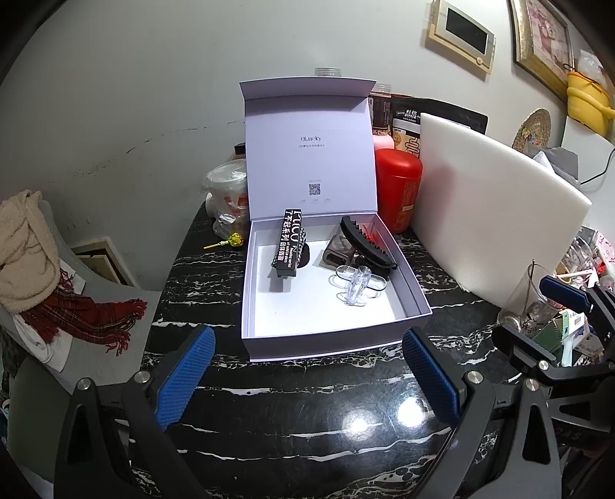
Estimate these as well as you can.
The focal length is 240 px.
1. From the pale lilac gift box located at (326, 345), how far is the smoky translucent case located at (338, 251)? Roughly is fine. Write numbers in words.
Fifteen centimetres.
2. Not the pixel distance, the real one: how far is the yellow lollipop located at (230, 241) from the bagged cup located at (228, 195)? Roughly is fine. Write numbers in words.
Nine centimetres.
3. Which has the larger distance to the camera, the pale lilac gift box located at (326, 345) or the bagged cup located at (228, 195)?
The bagged cup.
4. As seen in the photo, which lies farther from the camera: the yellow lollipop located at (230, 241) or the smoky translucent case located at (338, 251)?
The yellow lollipop.
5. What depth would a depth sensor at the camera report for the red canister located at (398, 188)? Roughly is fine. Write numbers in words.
Thirty-eight centimetres.
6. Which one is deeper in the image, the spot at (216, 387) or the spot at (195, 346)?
The spot at (216, 387).
